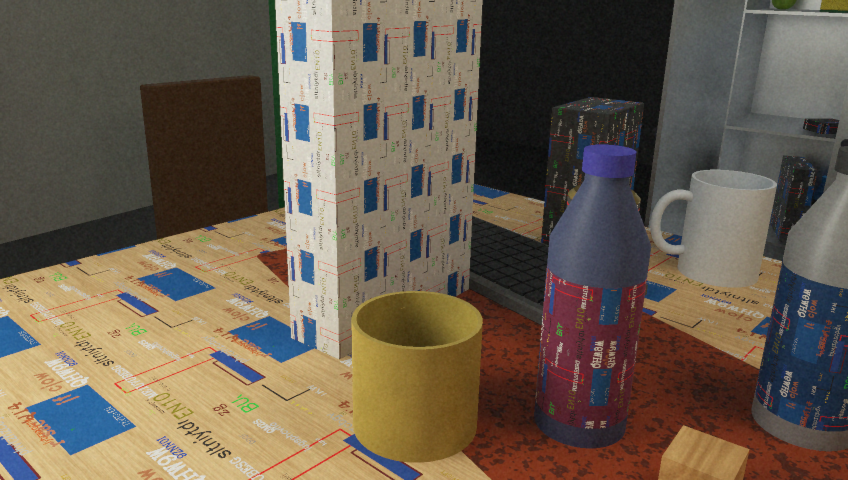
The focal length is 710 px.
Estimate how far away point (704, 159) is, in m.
1.924
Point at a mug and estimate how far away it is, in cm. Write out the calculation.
Location: (720, 226)
Endpoints: (652, 213), (766, 236)
Apparent span = √((766 - 652)² + (236 - 213)²) = 116 px
Real span ≈ 11.0 cm
Depth = focal length · real span / apparent span = 710 · 11.0 / 116 = 67.3 cm
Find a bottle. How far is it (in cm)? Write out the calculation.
Location: (593, 306)
Endpoints: (581, 447), (609, 145)
Apparent span = √((609 - 581)² + (447 - 145)²) = 303 px
Real span ≈ 19.2 cm
Depth = focal length · real span / apparent span = 710 · 19.2 / 303 = 45.0 cm
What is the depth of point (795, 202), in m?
1.906
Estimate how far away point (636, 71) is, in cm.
398.3
